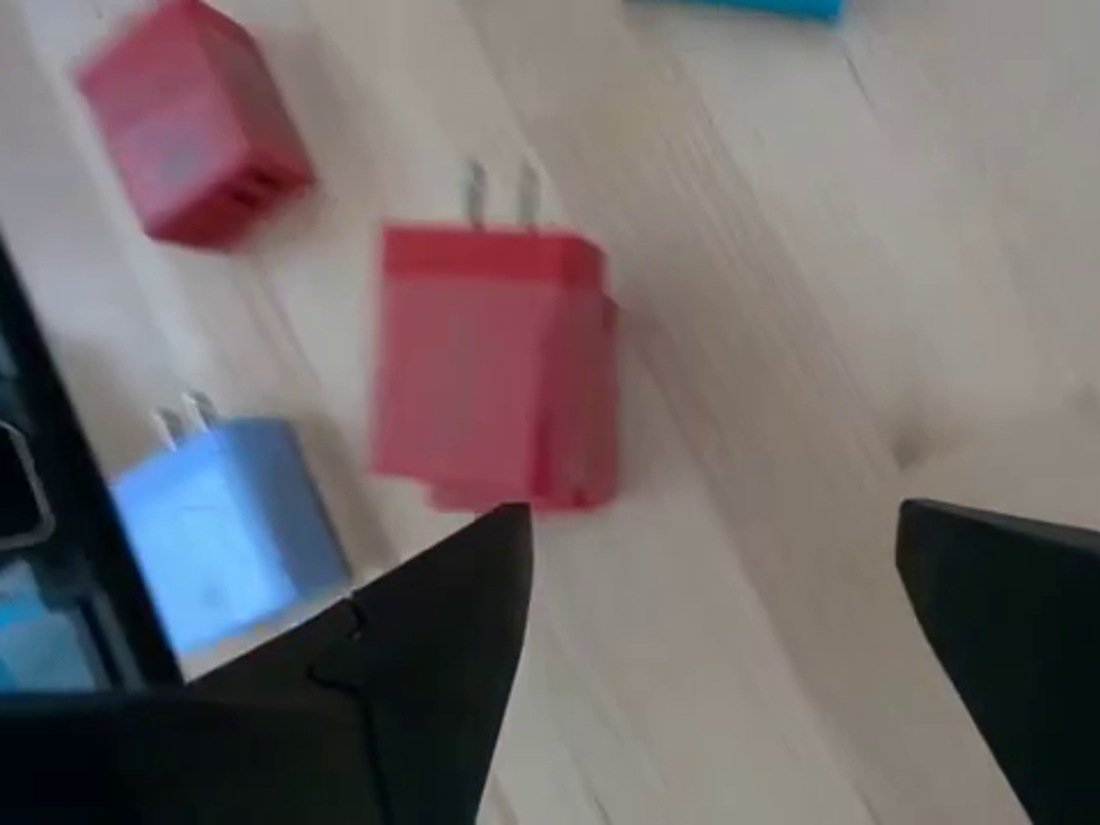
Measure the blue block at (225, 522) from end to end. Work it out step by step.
Actual size ≈ 5.4 cm
Opposite edges: (191, 438), (265, 618)
Size in the image = sqrt((265 - 191)^2 + (618 - 438)^2) = 195 px
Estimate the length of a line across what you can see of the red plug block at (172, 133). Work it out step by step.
Actual size ≈ 5.0 cm
Opposite edges: (112, 161), (275, 88)
Size in the image = sqrt((275 - 112)^2 + (161 - 88)^2) = 179 px
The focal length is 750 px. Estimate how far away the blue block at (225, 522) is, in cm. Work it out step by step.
Depth = focal length * actual size / size in the image = 750 * 5.4 / 195 = 20.8 cm
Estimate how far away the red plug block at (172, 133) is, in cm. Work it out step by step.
Depth = focal length * actual size / size in the image = 750 * 5.0 / 179 = 20.9 cm
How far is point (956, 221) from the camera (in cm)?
18.3
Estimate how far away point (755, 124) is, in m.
0.195
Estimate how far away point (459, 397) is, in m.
0.158
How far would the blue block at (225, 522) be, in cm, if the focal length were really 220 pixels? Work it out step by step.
Depth = focal length * actual size / size in the image = 220 * 5.4 / 195 = 6.1 cm
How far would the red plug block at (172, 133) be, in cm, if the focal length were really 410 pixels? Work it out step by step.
Depth = focal length * actual size / size in the image = 410 * 5.0 / 179 = 11.5 cm
